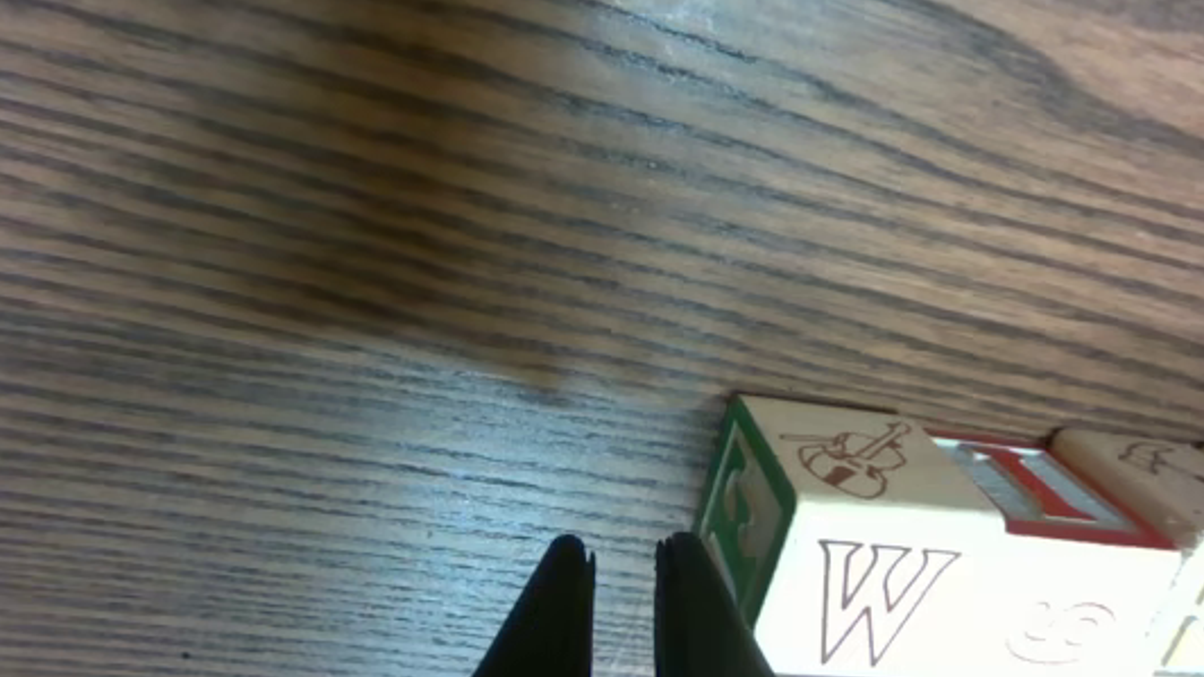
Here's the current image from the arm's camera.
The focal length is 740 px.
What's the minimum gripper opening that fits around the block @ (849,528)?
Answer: 4 cm
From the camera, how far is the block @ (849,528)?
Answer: 9 cm
